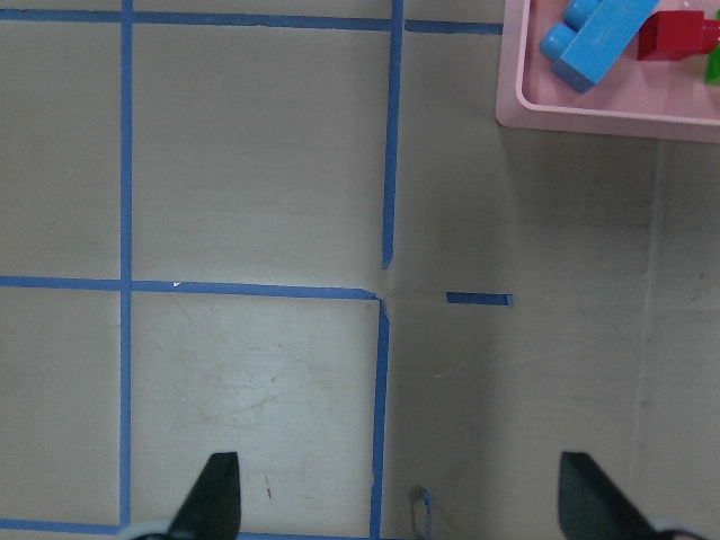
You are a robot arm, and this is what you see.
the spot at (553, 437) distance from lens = 48.6 centimetres
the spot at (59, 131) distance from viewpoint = 47.6 centimetres
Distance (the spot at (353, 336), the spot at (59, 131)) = 32.7 centimetres
